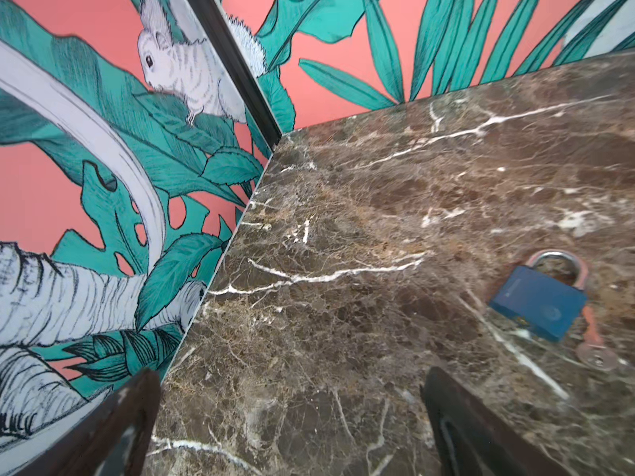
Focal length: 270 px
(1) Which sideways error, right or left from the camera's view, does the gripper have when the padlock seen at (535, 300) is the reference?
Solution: left
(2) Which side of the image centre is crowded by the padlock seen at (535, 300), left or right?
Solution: right
